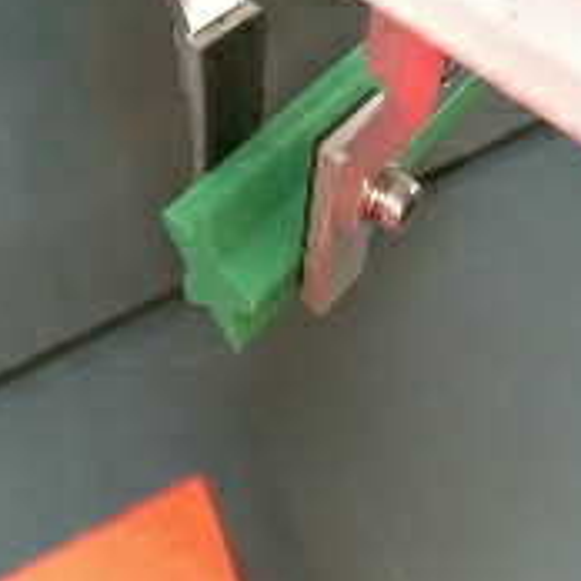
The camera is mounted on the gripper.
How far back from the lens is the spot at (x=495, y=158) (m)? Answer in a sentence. The spot at (x=495, y=158) sits about 0.297 m away.
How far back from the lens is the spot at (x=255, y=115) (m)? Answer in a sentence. The spot at (x=255, y=115) sits about 0.155 m away.
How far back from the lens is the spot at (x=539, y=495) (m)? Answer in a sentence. The spot at (x=539, y=495) sits about 0.204 m away.
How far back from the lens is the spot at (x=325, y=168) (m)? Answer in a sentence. The spot at (x=325, y=168) sits about 0.118 m away.
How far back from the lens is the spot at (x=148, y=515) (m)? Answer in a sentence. The spot at (x=148, y=515) sits about 0.137 m away.
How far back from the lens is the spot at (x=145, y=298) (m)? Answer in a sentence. The spot at (x=145, y=298) sits about 0.223 m away.
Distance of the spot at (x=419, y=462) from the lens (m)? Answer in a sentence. The depth is 0.206 m.
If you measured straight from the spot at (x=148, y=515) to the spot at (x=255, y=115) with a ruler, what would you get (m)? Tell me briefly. Straight line: 0.091 m.
